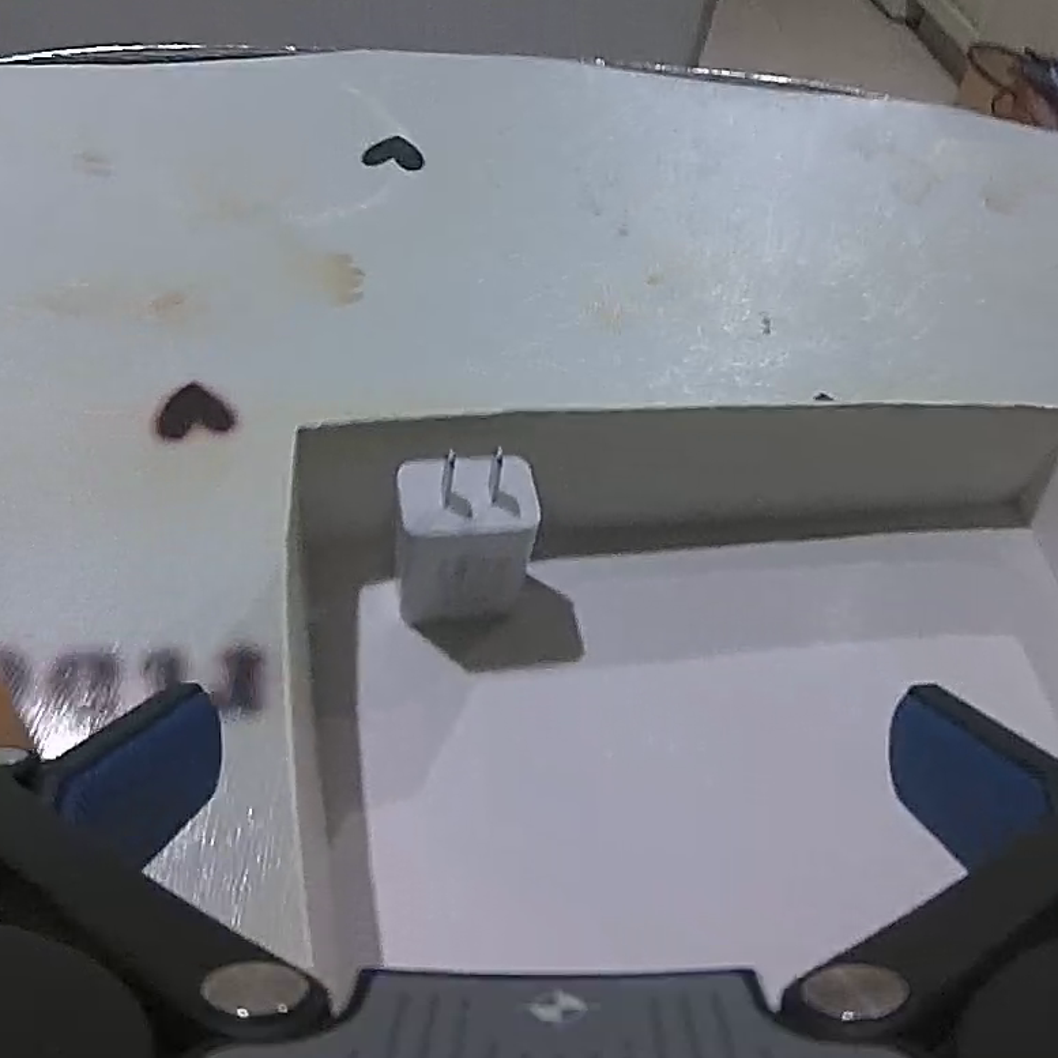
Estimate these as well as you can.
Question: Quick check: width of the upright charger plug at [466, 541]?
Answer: about 3.7 centimeters

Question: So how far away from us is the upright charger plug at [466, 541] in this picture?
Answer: about 26.1 centimeters

